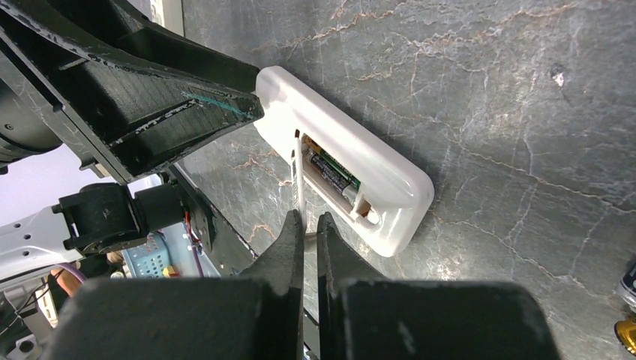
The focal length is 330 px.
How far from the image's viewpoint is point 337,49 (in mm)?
165

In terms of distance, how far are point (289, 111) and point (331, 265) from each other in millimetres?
110

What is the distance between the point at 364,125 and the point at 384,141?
1.4 centimetres

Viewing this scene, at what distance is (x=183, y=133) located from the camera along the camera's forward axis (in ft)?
0.589

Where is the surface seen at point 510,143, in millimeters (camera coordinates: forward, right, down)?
(113, 68, -13)

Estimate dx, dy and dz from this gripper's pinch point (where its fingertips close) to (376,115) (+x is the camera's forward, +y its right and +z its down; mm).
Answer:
(8, 31, -48)

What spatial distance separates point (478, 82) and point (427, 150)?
3.5 cm

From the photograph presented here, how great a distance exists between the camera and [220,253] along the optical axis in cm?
42.9

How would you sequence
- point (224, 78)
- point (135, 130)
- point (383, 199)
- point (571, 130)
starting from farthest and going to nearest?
point (224, 78) → point (135, 130) → point (383, 199) → point (571, 130)

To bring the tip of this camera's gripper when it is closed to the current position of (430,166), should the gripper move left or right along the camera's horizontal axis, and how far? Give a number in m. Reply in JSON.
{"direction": "right", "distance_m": 0.052}

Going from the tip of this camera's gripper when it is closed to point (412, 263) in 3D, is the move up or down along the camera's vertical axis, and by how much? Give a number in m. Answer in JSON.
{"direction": "down", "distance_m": 0.026}

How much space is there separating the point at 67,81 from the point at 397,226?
0.540ft

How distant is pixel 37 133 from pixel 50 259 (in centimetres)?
28.0

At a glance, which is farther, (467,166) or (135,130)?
(135,130)

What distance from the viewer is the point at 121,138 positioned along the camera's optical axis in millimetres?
165

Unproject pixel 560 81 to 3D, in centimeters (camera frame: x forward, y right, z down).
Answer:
(9.7, 7.4, -3.0)

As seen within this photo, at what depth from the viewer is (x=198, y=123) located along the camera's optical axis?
0.177m

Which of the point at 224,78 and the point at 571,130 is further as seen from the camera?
the point at 224,78

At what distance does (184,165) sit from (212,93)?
327 millimetres

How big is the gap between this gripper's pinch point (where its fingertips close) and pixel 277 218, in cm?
12.9

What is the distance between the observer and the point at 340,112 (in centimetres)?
16.3

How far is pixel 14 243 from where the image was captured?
0.358 m

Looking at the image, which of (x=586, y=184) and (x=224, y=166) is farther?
(x=224, y=166)

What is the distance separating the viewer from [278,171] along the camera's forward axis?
24.9 centimetres

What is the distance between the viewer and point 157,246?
2.583 ft

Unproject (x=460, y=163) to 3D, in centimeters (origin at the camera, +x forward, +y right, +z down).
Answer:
(13.0, 5.8, -0.7)

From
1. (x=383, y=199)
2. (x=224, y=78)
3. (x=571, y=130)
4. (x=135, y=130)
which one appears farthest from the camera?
(x=224, y=78)
